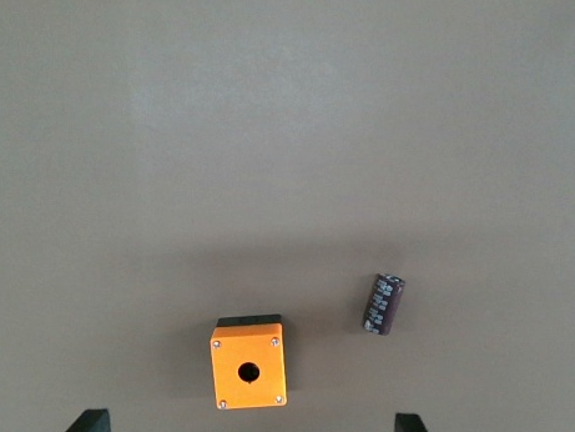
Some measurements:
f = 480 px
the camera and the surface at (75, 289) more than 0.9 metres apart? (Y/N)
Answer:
N.
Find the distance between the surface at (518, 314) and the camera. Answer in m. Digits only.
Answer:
0.538
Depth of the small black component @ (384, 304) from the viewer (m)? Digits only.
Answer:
0.508
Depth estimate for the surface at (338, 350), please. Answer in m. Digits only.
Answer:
0.541
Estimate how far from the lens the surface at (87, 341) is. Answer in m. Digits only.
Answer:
0.534
